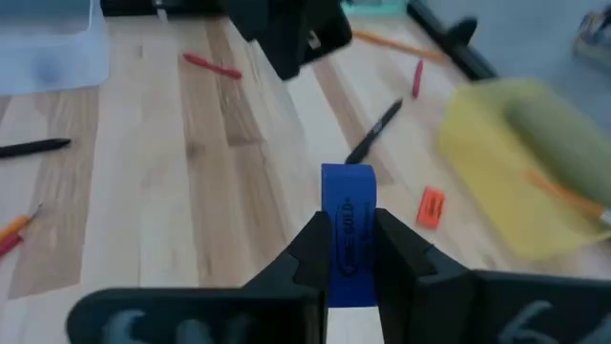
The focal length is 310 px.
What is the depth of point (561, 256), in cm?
30.1
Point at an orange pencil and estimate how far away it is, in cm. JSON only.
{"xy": [435, 56], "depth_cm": 48.4}
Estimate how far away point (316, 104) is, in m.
0.393
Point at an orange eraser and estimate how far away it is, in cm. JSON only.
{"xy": [433, 199], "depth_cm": 32.1}
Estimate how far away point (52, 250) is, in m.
0.253
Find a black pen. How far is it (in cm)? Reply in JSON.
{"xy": [359, 153], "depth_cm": 34.5}
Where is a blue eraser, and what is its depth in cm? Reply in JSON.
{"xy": [348, 180], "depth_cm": 11.6}
